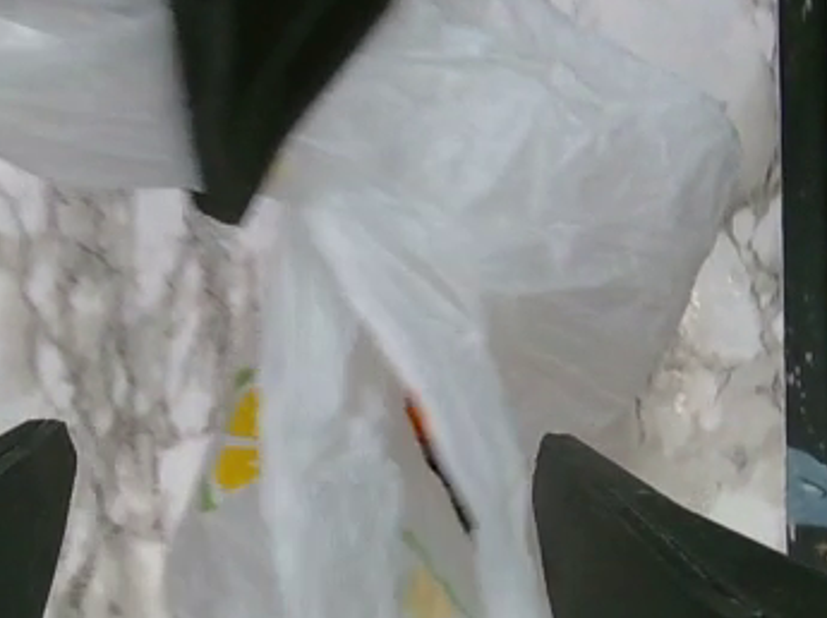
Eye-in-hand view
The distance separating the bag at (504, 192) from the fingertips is thirteen centimetres.
